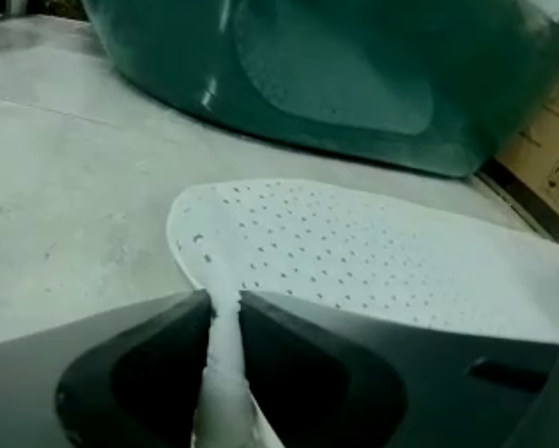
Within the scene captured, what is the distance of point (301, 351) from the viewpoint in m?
0.084

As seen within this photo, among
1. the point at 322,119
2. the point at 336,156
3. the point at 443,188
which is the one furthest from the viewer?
the point at 443,188

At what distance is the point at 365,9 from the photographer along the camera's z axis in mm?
203

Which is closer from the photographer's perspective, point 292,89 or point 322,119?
point 292,89

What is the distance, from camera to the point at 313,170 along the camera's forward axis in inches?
12.71

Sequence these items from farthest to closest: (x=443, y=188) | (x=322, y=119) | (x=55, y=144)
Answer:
(x=443, y=188) > (x=322, y=119) > (x=55, y=144)

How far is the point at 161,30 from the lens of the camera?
0.202 meters

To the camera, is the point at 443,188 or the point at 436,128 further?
the point at 443,188

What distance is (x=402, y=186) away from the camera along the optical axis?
1.299 feet

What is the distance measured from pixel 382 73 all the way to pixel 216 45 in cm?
18.9

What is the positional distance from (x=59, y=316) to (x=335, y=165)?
333 millimetres

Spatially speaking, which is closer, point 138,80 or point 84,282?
point 84,282

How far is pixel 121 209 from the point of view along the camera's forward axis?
0.168 metres

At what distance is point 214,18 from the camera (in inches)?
7.45

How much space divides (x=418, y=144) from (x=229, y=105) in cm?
30.6

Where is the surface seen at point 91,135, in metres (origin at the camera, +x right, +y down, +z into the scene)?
(-0.176, -0.077, 0.201)

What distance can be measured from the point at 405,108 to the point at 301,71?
0.547 feet

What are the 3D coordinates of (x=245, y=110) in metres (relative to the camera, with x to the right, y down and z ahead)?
(-0.036, -0.125, 0.276)

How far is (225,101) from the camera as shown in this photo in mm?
265

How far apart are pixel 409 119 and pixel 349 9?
7.52 inches

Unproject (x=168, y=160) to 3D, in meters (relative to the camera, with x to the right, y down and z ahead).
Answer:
(-0.101, -0.056, 0.226)

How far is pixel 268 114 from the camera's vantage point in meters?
0.283

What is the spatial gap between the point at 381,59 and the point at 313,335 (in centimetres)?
28.7
